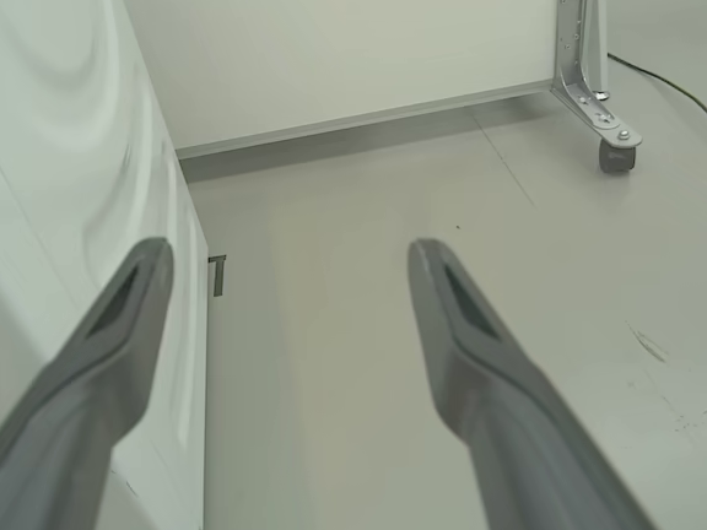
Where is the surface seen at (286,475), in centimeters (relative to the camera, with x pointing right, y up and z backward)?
(-6.8, -21.1, -60.9)

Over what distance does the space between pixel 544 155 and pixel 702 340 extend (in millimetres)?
400

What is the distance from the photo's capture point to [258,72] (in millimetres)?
893

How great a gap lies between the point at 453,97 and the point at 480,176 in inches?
5.27

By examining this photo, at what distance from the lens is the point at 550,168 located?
95.6cm

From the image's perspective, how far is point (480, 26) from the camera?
91.9 centimetres

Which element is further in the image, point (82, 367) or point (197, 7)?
point (197, 7)

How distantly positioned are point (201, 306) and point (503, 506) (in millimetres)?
712

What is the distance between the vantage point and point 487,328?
0.097 metres

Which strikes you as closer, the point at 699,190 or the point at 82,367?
the point at 82,367

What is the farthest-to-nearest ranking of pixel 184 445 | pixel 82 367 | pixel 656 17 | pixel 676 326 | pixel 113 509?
pixel 656 17
pixel 676 326
pixel 184 445
pixel 113 509
pixel 82 367

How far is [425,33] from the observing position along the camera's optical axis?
90.9cm

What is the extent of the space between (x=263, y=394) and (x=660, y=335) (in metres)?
0.436

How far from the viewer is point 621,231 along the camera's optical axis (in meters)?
0.833

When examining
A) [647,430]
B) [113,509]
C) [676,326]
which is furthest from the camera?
[676,326]

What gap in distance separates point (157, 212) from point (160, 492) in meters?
0.288

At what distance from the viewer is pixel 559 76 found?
3.265 ft

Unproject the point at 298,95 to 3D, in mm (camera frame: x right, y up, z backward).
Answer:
(-86, 264, -929)

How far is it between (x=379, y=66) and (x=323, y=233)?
0.883ft

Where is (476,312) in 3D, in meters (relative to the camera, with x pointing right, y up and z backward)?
(0.019, -0.007, -0.100)

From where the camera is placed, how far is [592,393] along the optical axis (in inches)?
25.61

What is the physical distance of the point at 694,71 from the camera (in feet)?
3.718

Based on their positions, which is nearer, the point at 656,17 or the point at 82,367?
the point at 82,367
